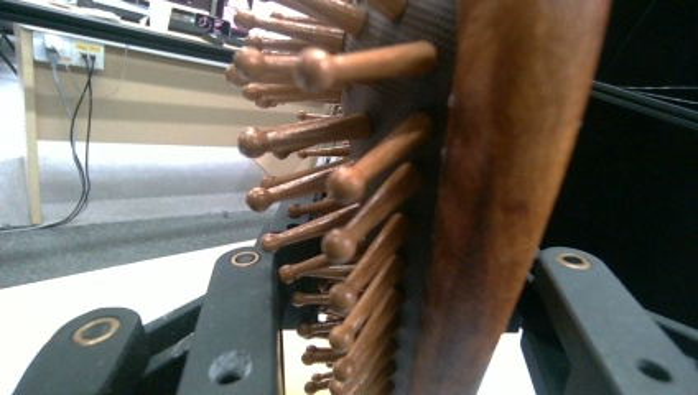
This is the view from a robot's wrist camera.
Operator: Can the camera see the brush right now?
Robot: Yes
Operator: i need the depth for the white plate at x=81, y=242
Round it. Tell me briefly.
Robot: I can't see the white plate here.
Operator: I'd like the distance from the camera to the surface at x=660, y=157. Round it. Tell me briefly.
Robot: From the lens, the surface at x=660, y=157 is about 91 centimeters away.
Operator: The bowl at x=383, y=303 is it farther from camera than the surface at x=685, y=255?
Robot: I can't see the bowl here.
